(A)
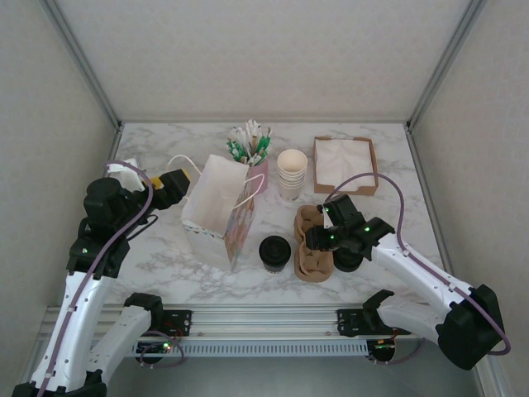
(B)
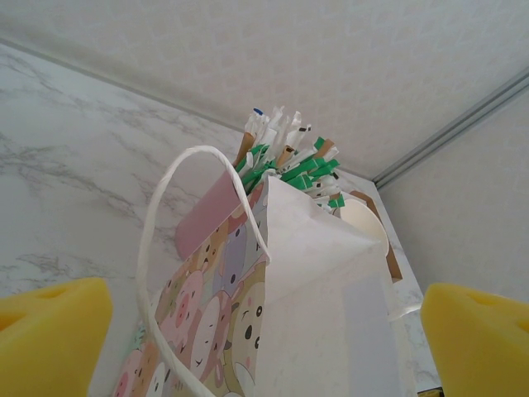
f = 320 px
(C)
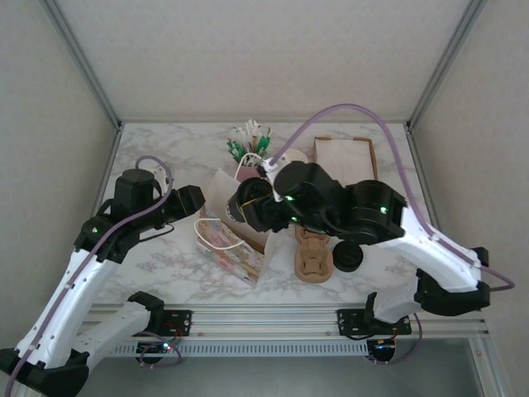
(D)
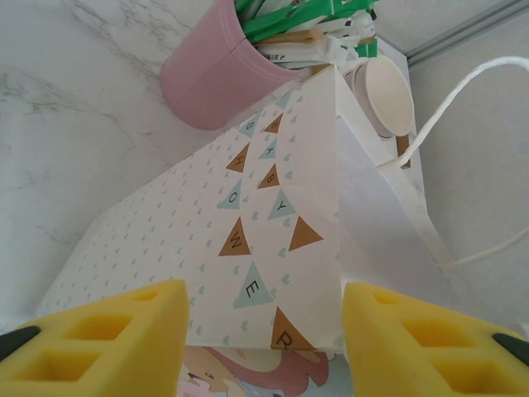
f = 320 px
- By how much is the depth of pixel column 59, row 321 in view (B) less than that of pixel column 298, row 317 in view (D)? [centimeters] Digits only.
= 3
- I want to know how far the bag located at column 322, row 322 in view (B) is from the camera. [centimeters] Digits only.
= 27
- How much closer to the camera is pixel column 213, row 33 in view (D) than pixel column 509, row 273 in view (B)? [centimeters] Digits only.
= 42
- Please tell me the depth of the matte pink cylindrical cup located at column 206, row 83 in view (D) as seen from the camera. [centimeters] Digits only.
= 32
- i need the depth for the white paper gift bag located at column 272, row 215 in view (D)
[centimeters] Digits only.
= 13
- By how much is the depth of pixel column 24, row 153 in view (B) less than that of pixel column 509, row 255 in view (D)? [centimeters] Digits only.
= 26
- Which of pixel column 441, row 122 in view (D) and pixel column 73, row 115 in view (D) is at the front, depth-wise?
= pixel column 73, row 115 in view (D)
